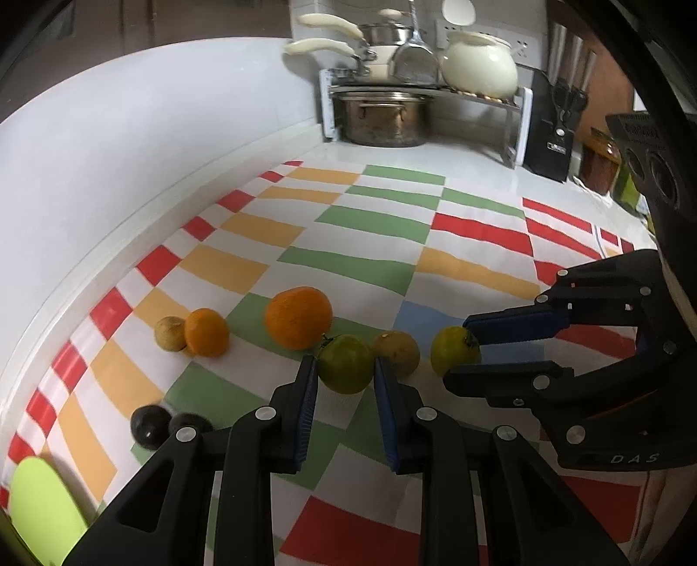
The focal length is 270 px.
the spot at pixel column 326, row 463 depth from viewpoint (cm): 11.4
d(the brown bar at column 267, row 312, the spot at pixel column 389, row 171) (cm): not in frame
extra depth of the spot at pixel column 490, row 99 over the spot at pixel column 149, row 139 (cm): 12.6
green tomato position in the image: column 345, row 364
depth diff the spot at pixel column 162, row 303 - the yellow-brown fruit at column 399, row 352 (cm): 6.7
more distant: the spot at pixel column 539, row 175 or the checked cloth at column 384, row 227: spot at pixel column 539, row 175
line length the small tan fruit at column 169, row 333 to the spot at pixel column 490, row 410 (cm): 20.6
